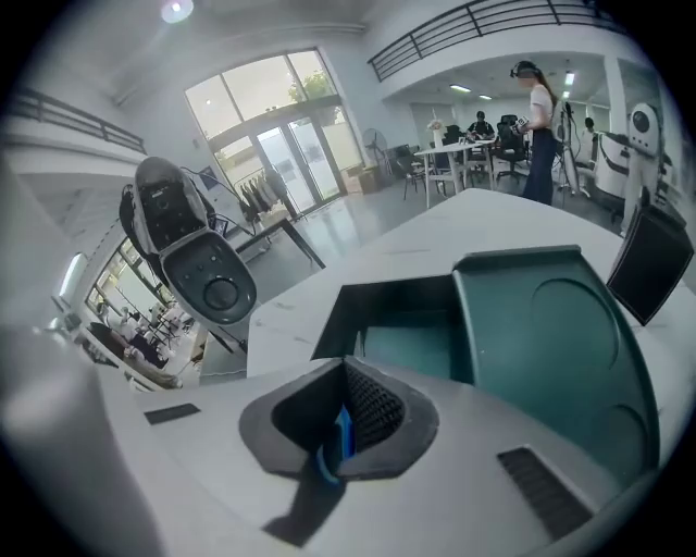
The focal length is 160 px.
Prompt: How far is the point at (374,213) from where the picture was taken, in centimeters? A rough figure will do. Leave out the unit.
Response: 259

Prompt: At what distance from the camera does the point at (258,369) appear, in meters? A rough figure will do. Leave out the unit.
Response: 0.21

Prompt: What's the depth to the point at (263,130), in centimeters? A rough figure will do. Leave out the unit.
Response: 274

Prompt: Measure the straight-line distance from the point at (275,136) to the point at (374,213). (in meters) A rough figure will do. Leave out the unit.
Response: 3.05

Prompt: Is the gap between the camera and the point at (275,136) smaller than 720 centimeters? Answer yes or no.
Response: yes

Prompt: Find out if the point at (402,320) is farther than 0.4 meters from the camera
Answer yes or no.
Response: no

